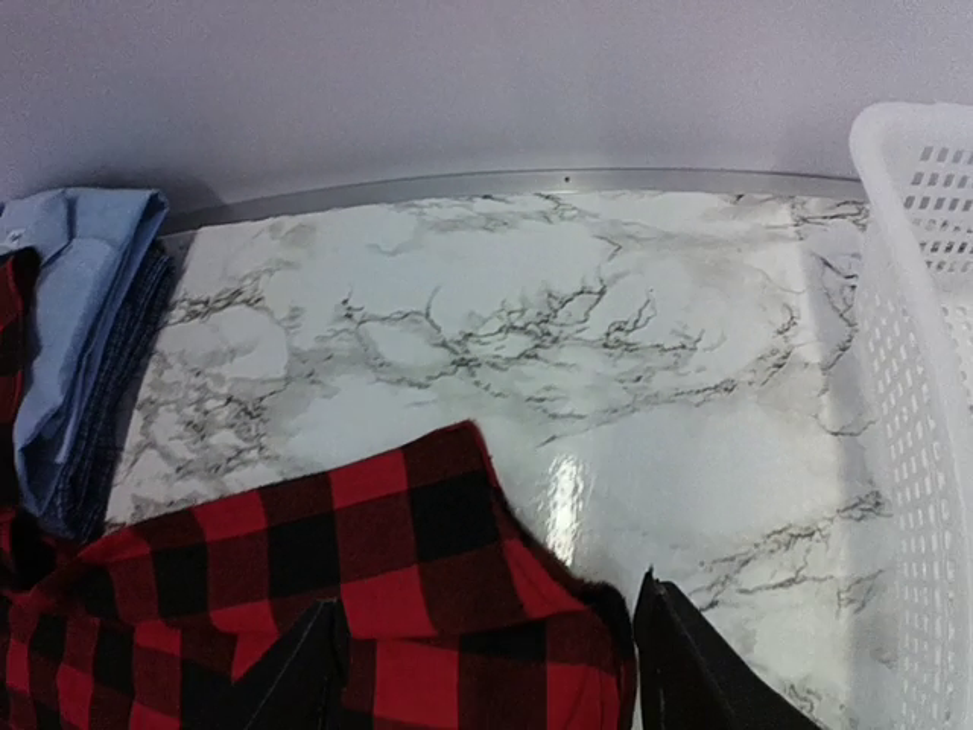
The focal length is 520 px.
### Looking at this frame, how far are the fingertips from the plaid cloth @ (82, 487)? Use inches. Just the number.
12.0

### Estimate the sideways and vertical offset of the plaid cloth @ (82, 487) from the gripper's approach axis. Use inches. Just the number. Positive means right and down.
(-9.9, 4.0)

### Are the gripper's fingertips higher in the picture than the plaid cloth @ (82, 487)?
no

